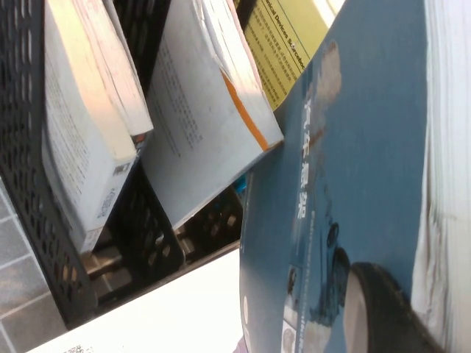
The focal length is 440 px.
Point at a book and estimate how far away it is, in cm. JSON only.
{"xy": [211, 114], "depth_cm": 29.3}
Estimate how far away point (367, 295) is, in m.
0.09
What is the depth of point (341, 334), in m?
0.14
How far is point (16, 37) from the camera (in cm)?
30.6
